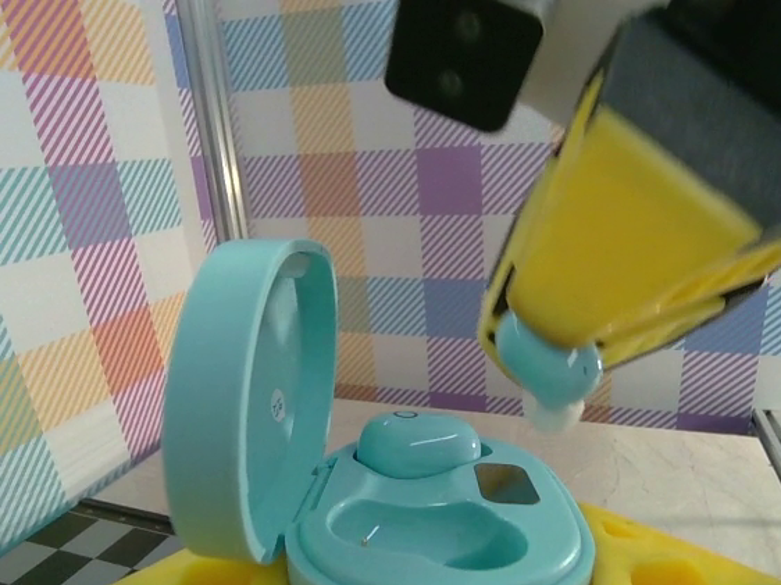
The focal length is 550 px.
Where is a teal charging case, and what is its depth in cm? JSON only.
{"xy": [437, 548], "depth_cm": 6.8}
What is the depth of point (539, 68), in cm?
15.6
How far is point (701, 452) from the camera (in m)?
0.612
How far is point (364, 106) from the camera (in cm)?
72.3
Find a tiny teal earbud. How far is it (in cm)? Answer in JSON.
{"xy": [403, 445], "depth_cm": 8.5}
